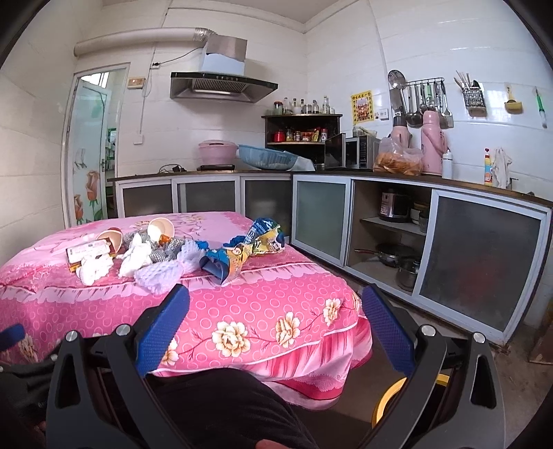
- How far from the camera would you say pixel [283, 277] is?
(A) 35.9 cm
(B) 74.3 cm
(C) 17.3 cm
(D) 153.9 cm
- A
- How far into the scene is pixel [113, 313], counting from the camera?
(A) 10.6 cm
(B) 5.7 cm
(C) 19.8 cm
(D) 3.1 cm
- C
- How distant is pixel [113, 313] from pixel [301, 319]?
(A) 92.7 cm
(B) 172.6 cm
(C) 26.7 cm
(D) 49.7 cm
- C
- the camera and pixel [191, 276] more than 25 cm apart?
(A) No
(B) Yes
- B
